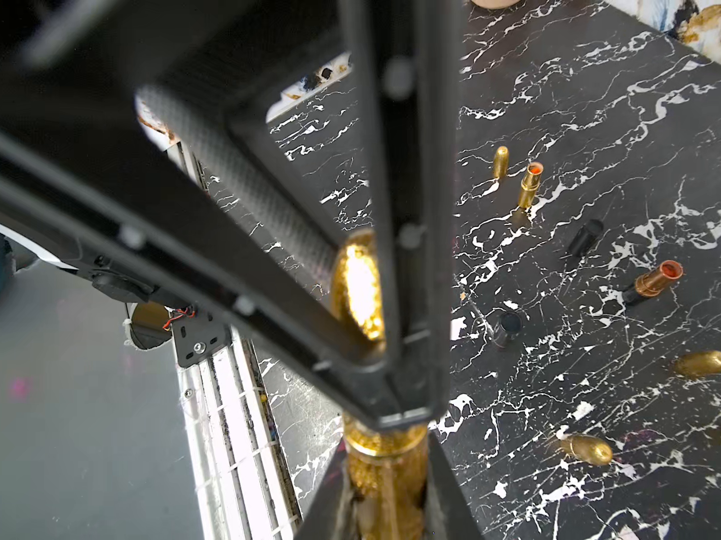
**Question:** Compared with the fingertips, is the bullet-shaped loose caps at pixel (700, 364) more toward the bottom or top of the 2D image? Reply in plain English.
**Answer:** The bullet-shaped loose caps at pixel (700, 364) is nearer the top of the 2D image than the fingertips.

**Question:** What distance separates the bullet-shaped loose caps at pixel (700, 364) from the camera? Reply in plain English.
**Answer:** The distance between the lens and the bullet-shaped loose caps at pixel (700, 364) is 10.3 inches.

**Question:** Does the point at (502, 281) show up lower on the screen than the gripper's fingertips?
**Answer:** No.

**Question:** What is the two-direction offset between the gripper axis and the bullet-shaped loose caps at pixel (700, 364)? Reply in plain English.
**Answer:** The sideways and vertical offset from the gripper's axis to the bullet-shaped loose caps at pixel (700, 364) is 10.4 inches right and 3.7 inches down.

